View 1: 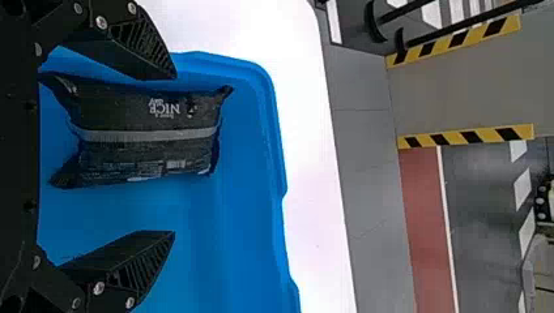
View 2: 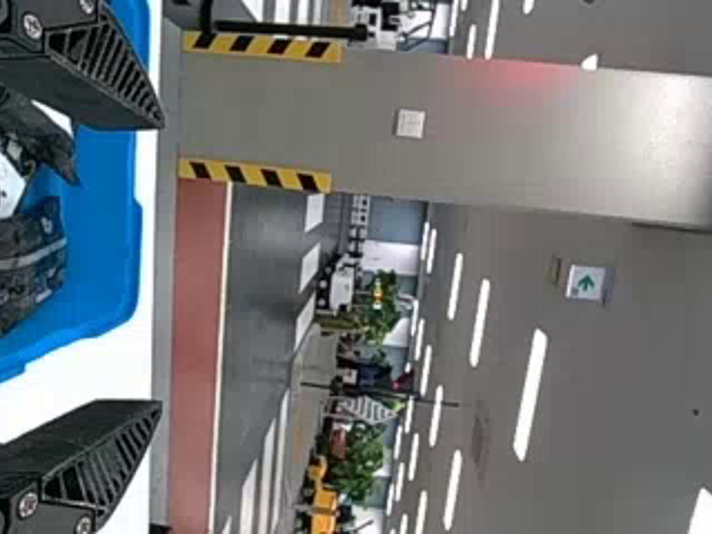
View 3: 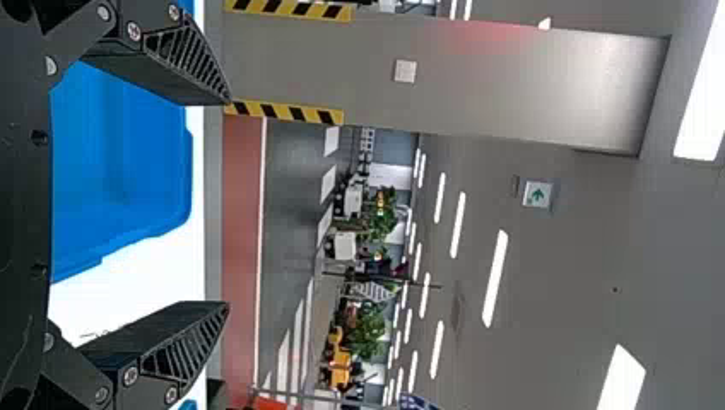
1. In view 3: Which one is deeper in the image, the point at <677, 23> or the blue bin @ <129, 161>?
the point at <677, 23>
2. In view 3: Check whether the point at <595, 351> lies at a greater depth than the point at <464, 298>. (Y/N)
N
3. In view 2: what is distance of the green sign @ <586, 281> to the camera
3.38 meters
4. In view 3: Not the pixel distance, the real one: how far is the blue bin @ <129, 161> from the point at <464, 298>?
6.25 meters
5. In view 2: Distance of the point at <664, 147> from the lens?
2.30 meters
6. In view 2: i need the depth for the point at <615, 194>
2.34 meters
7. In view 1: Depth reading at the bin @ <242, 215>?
0.27 meters
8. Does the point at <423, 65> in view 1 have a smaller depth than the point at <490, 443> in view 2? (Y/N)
Y
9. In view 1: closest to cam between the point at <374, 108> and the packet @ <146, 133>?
the packet @ <146, 133>
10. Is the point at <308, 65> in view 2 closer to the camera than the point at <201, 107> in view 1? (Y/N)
N
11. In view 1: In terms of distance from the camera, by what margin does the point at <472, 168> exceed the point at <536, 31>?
2.02 meters
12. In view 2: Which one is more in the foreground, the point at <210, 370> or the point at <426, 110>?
the point at <426, 110>
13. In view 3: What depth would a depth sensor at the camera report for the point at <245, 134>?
3.02 meters
